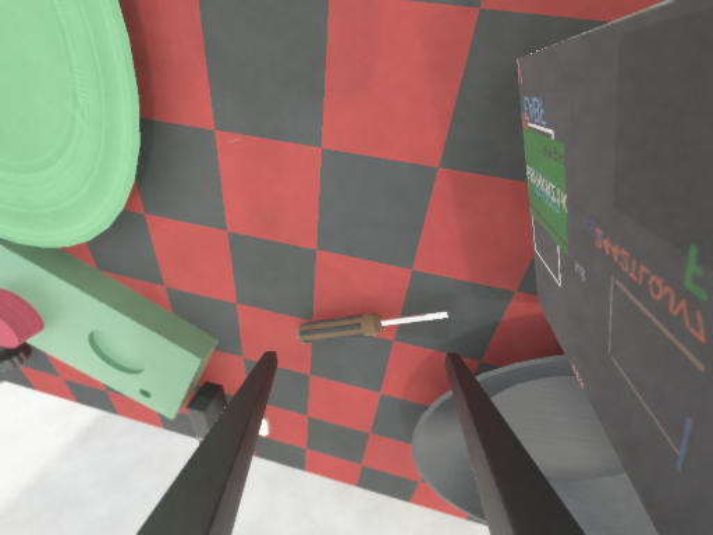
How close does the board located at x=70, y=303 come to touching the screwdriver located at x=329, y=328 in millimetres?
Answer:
Approximately 67 mm.
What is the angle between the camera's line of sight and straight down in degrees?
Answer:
Approximately 33°.
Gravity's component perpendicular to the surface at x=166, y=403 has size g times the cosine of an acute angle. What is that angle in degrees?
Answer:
Approximately 0°.
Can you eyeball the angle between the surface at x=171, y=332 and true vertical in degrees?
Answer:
Approximately 1°.
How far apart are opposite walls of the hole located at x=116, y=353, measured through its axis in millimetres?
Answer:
Approximately 42 mm.
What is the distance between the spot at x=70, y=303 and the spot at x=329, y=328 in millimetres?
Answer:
Approximately 168 mm.
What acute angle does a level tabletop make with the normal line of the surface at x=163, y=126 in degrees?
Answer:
Approximately 90°.
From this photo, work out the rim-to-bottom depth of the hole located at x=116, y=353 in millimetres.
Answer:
Approximately 4 mm.
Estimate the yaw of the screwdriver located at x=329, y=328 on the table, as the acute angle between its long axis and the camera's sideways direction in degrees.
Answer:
Approximately 20°.
